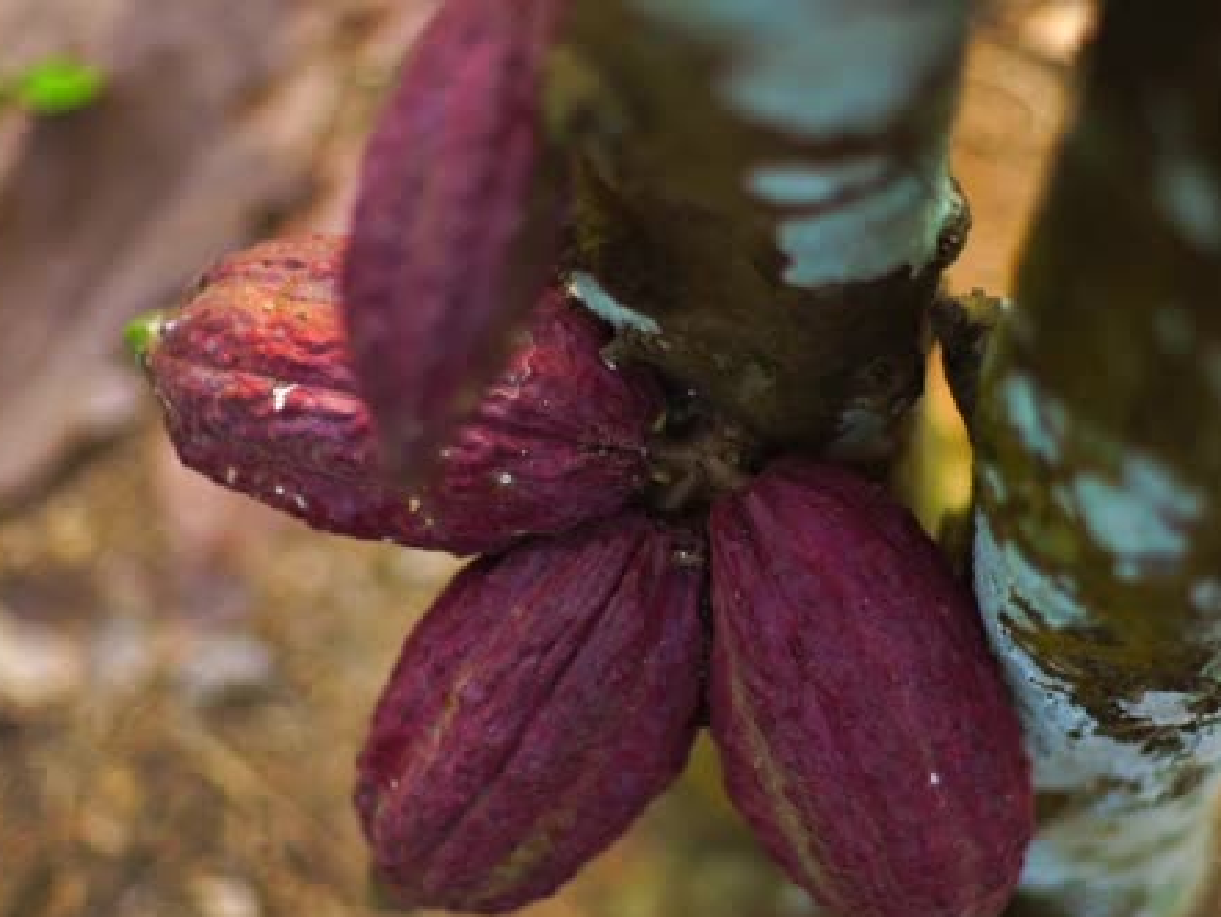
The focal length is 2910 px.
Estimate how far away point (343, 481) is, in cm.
88.5
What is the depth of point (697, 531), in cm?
90.6
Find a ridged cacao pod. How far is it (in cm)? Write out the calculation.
Location: (327, 440)
Edge pixels: (145, 357), (642, 468)
Span in pixels = √((642 - 145)² + (468 - 357)²) = 509 px
Real span ≈ 15.5 cm
Distance = focal length · real span / span in pixels = 2910 · 15.5 / 509 = 88.6 cm
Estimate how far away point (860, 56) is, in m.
0.714
